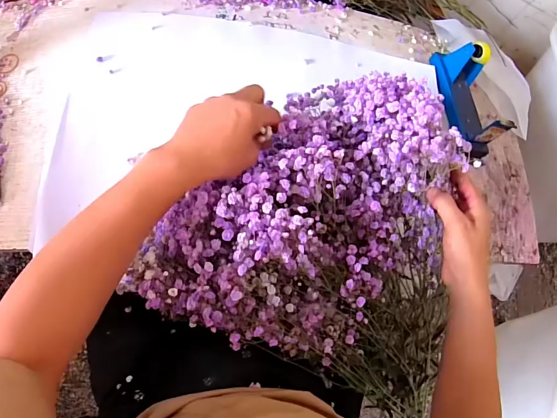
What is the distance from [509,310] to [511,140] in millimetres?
980

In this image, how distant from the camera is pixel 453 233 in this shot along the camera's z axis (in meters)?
0.403

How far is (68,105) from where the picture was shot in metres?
0.501

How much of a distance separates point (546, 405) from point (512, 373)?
0.832 feet

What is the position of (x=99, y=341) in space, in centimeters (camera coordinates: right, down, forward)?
(-25.4, 18.5, 50.2)

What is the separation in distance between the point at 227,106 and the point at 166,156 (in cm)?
8.0

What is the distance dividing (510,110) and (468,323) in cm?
55.2

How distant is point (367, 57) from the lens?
0.671 meters

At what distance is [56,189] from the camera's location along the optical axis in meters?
0.459

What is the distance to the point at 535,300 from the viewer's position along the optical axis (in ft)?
4.995

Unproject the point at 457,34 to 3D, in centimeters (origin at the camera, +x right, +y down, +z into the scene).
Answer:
(40.1, -39.2, 75.0)

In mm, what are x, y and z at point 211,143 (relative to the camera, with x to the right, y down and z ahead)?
(-58, -60, 352)

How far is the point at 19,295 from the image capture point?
251 millimetres

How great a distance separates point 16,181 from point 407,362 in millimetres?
641

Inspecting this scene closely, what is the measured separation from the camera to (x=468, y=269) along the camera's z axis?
39.7 cm

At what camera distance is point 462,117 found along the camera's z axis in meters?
0.657

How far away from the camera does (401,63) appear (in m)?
0.686
